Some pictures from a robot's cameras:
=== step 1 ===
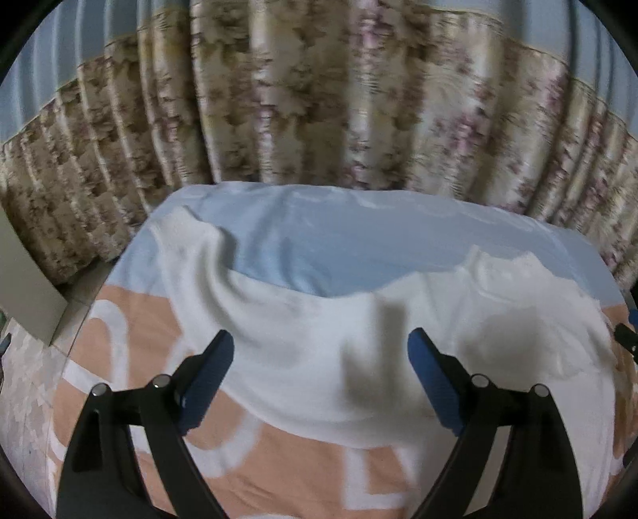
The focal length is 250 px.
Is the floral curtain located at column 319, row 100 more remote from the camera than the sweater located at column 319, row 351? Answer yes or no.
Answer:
yes
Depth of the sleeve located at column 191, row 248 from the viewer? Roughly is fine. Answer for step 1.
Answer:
28 cm
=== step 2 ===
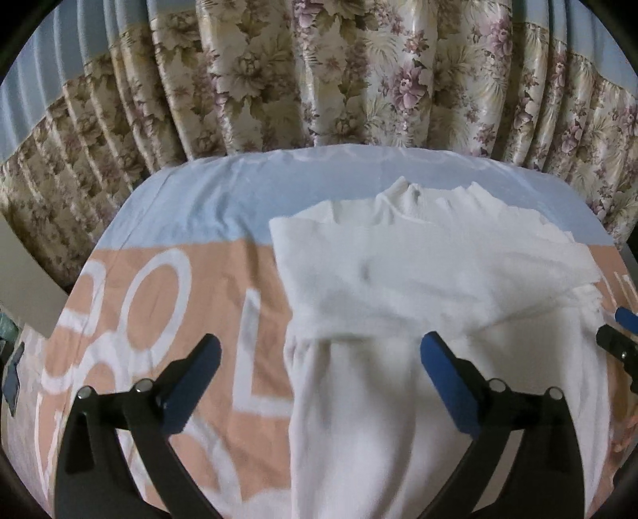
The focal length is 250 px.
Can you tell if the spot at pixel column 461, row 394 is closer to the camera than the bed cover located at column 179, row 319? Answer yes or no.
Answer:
yes
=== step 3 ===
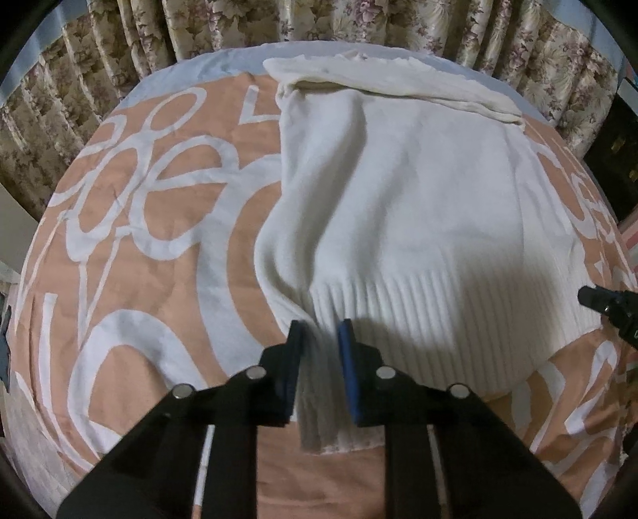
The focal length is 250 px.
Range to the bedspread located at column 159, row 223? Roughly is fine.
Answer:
16 cm
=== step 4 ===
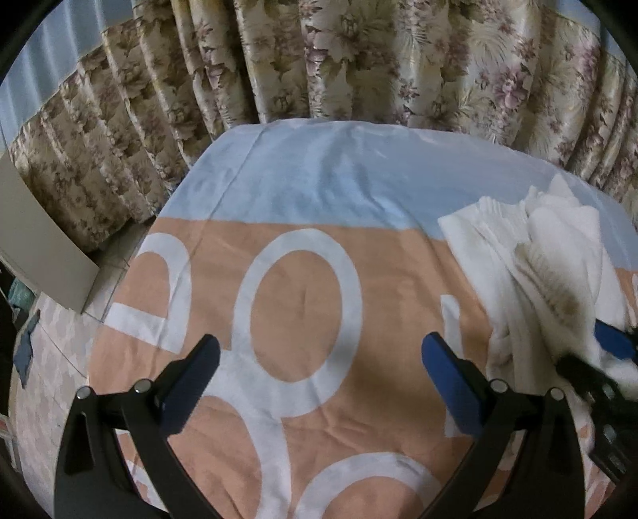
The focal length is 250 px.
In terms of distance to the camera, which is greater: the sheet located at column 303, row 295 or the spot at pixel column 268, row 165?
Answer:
the spot at pixel column 268, row 165
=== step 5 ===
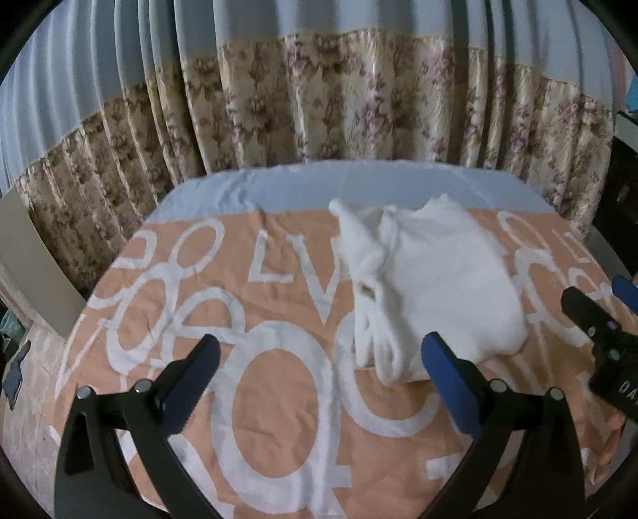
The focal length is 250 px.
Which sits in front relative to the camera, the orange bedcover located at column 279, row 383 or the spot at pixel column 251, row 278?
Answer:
the orange bedcover located at column 279, row 383
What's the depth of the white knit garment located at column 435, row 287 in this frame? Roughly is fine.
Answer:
22 cm
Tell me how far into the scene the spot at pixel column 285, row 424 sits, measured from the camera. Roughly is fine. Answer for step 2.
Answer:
15 cm
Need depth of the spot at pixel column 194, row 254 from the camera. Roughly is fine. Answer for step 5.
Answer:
36 cm
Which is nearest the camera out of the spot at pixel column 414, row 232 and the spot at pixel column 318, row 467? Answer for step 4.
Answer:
the spot at pixel column 318, row 467
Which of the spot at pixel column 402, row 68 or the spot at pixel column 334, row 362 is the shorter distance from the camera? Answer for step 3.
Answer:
the spot at pixel column 334, row 362
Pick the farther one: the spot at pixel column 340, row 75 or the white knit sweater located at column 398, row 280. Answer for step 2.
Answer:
the spot at pixel column 340, row 75
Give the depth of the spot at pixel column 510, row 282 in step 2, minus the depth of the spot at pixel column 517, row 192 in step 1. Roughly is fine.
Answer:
-27 cm
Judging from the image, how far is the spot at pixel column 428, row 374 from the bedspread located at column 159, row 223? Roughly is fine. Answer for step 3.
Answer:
21 cm
